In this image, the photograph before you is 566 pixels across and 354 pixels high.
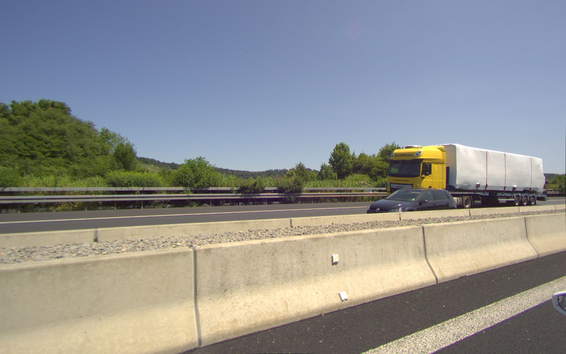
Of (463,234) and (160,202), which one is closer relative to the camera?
(463,234)

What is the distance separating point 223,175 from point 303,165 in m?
43.5

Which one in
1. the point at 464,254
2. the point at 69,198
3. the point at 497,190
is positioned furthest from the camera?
the point at 497,190

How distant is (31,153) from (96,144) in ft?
27.0

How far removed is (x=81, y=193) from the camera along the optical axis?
50.3 feet

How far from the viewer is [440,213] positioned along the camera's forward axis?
898cm

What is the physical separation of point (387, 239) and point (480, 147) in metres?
20.6

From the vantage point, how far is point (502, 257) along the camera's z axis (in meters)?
5.42

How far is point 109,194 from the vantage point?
15.6 meters

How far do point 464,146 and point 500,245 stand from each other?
16332 millimetres

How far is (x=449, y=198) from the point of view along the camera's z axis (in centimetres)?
1185

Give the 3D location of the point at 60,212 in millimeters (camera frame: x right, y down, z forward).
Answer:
(-9987, 1410, 12888)

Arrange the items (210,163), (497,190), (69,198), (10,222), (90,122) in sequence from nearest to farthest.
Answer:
(10,222) → (69,198) → (210,163) → (497,190) → (90,122)

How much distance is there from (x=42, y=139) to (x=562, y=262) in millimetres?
44201

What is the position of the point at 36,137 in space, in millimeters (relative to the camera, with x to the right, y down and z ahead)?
(-29178, -4666, 33983)

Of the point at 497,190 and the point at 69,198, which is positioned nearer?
the point at 69,198

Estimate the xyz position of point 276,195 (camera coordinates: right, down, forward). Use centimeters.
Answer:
(-64, 110, 2079)

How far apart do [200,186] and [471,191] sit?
1819cm

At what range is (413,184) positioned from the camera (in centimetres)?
1874

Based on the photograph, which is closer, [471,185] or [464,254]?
[464,254]

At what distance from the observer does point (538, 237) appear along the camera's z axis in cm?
655

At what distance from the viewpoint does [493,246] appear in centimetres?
553

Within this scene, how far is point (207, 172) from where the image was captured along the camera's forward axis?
1866cm
